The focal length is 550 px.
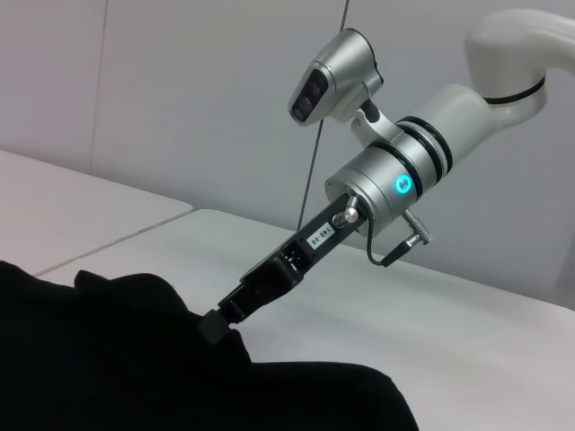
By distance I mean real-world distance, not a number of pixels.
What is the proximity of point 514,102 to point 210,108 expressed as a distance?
0.501 m

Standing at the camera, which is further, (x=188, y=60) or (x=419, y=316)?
(x=188, y=60)

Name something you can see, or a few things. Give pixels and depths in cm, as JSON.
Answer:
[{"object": "shirt", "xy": [108, 377], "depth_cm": 38.6}]

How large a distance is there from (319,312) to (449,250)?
1.001ft

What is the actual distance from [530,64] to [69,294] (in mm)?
416

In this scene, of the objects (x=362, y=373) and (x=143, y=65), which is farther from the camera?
(x=143, y=65)

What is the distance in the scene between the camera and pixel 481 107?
0.438 metres

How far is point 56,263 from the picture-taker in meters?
0.563

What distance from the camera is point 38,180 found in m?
0.822

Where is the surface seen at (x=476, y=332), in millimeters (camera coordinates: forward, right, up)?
(592, 209, -123)

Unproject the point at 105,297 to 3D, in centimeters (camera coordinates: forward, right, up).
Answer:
(44.3, -14.2, -6.4)

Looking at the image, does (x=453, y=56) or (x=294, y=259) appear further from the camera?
(x=453, y=56)

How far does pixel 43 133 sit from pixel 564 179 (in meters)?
0.802

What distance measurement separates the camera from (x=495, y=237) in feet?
2.530

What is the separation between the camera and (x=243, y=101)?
82.4 cm

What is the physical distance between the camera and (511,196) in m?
0.754

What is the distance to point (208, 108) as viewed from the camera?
0.841 m

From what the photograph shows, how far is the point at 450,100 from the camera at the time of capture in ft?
1.444
